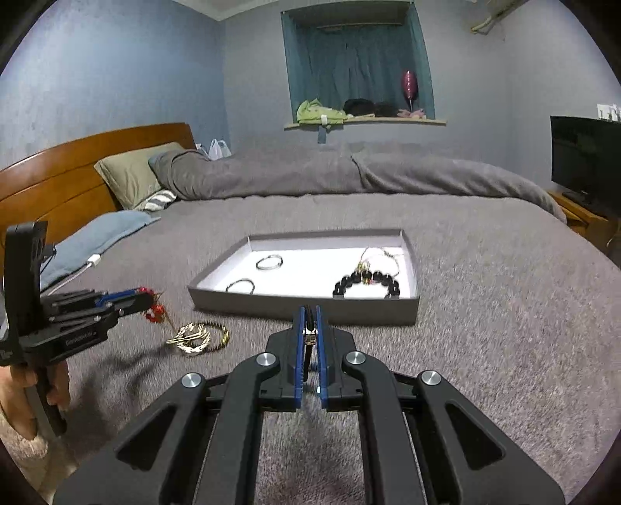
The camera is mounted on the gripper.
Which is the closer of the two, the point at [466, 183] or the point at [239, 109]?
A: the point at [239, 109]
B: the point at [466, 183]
B: the point at [466, 183]
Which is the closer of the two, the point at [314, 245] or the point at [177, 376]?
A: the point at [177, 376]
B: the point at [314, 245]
A: the point at [177, 376]
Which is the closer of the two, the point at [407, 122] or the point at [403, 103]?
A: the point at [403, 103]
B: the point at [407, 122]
B: the point at [407, 122]
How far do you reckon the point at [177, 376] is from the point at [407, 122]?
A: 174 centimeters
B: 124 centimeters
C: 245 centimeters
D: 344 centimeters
C: 245 centimeters
